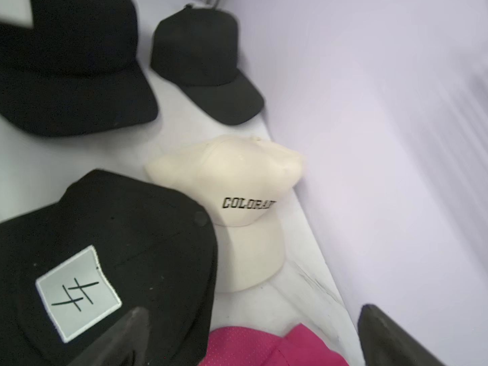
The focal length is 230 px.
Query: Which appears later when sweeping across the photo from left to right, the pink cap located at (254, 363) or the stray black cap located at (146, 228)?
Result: the pink cap
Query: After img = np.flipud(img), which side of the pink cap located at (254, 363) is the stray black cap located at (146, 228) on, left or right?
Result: left
